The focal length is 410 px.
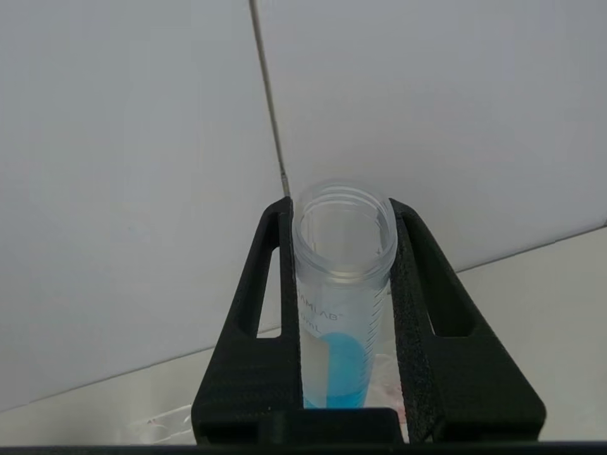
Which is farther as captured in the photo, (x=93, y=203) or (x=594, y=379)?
(x=594, y=379)

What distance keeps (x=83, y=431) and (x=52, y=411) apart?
0.143 feet

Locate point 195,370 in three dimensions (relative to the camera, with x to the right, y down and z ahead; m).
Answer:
(-0.115, 0.152, 0.435)

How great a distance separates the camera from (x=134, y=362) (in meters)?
0.431

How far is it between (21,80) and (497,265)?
504 mm

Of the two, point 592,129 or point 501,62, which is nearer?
point 501,62

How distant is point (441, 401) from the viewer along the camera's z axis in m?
0.065

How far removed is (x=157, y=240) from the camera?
1.095 feet

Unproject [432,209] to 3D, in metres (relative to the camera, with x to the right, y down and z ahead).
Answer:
(0.127, -0.018, 0.397)

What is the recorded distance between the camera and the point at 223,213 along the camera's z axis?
333 millimetres

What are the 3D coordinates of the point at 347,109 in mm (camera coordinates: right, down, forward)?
(33, -88, 303)

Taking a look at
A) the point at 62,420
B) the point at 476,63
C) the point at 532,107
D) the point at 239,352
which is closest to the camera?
the point at 239,352

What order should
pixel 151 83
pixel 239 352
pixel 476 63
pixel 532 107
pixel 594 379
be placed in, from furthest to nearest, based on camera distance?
1. pixel 594 379
2. pixel 532 107
3. pixel 476 63
4. pixel 151 83
5. pixel 239 352

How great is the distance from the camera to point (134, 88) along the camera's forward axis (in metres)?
0.254

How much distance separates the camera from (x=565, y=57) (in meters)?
0.325

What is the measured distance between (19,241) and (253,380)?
1.010 ft

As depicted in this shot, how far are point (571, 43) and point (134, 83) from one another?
0.329 metres

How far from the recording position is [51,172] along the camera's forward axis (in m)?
0.275

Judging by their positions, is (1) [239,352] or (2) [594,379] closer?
(1) [239,352]

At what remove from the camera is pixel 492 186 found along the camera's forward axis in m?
0.401

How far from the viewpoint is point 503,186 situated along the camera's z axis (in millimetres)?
405

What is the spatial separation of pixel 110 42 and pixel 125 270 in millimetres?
186

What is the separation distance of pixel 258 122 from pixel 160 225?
0.377 feet
